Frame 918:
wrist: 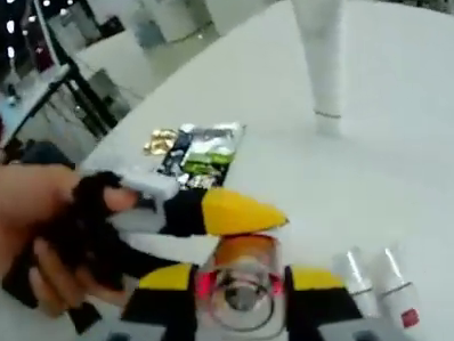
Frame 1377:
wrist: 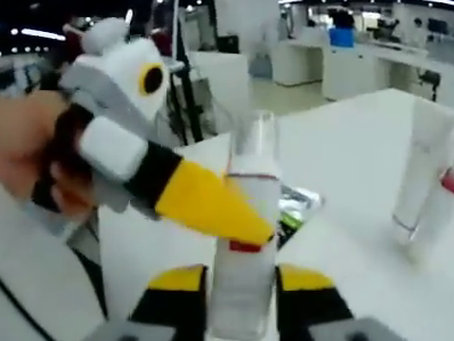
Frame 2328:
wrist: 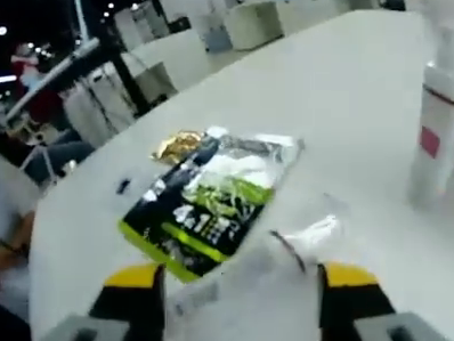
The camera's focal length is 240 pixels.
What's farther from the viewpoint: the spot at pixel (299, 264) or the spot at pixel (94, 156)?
The spot at pixel (94, 156) is farther.
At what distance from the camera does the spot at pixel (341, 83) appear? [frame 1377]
95.4 in or so.
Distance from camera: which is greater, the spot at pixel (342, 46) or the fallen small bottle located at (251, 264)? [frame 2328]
The spot at pixel (342, 46) is further.
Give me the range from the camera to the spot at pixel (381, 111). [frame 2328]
Depth: 8.5 in.
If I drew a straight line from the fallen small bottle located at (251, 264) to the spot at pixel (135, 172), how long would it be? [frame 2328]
Around 7.9 in, point to point.
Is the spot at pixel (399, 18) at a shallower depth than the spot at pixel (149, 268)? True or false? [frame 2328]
False
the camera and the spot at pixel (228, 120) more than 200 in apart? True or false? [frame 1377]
False
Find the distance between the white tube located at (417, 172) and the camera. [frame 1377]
I'd estimate 7.9 in.
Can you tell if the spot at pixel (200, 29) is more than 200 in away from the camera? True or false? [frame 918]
False
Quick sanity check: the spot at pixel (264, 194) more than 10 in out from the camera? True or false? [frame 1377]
False
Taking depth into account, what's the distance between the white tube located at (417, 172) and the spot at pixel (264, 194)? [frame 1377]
They're about 8.1 in apart.
